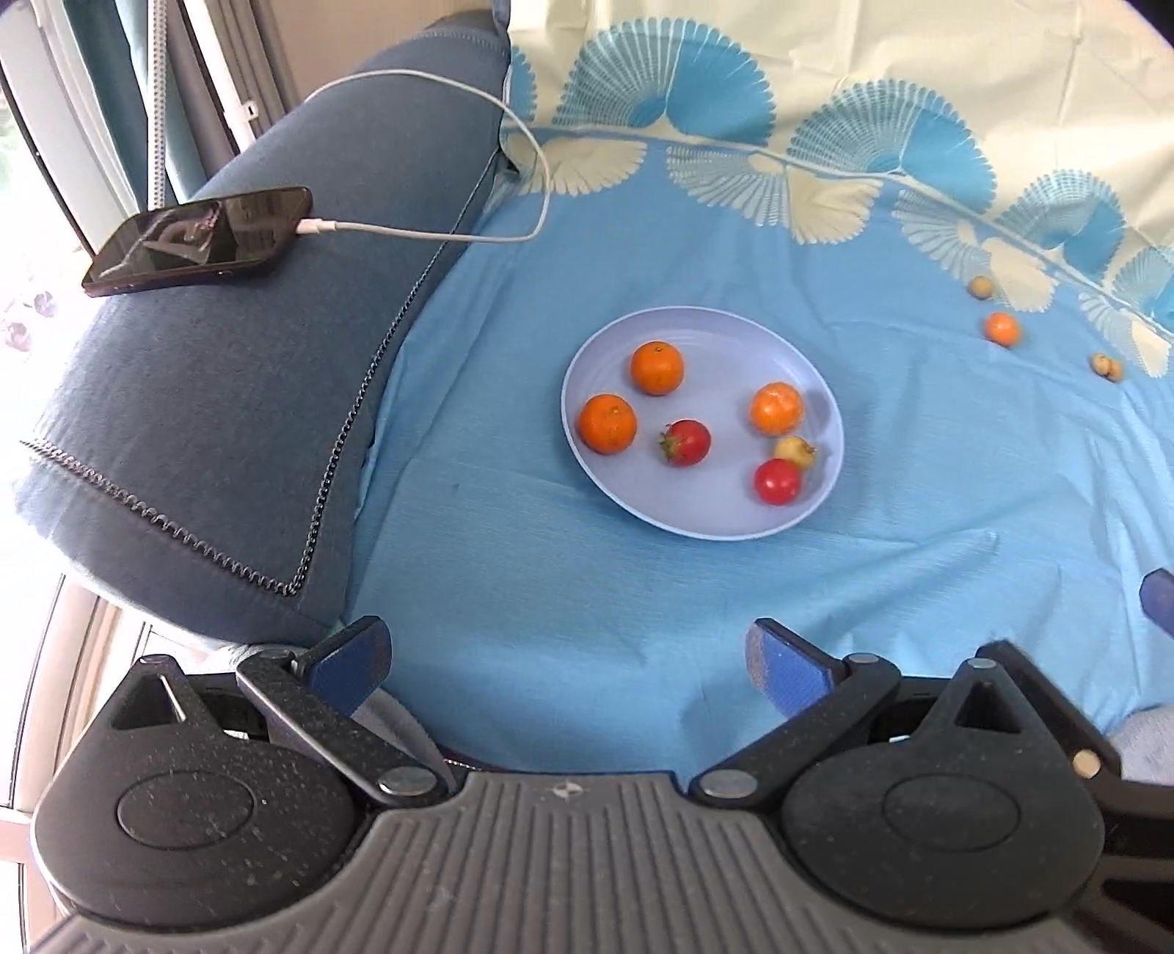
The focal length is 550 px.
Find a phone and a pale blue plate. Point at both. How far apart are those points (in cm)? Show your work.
Phone: at (199, 239), depth ~ 24.0 cm
Pale blue plate: at (734, 521), depth ~ 33.0 cm
Difference across the image ~ 36.0 cm
Depth difference = 33.0 - 24.0 = 9.0 cm
Total distance = sqrt(difference across the image**2 + depth difference**2) = sqrt(36.0**2 + 9.0**2) = 37.1 cm
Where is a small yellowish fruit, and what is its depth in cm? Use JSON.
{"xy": [794, 449], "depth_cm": 33.7}
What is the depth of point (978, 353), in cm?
40.9
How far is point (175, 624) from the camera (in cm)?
20.9
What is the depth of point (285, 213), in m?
0.25
